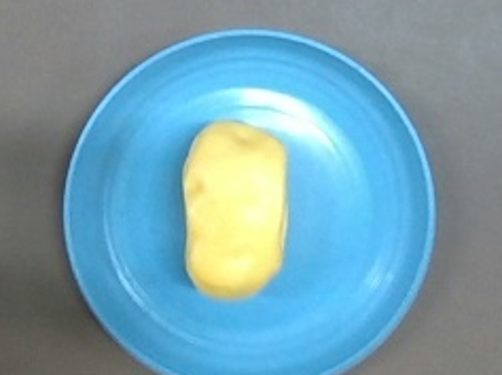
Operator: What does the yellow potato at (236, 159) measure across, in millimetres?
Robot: Roughly 50 mm
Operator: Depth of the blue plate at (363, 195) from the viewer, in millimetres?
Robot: Roughly 447 mm
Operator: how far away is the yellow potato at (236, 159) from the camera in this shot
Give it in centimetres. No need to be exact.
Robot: Roughly 40 cm
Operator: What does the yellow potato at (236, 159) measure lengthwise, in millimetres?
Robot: Roughly 89 mm
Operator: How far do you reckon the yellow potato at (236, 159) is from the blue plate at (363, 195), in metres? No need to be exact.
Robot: Roughly 0.08 m
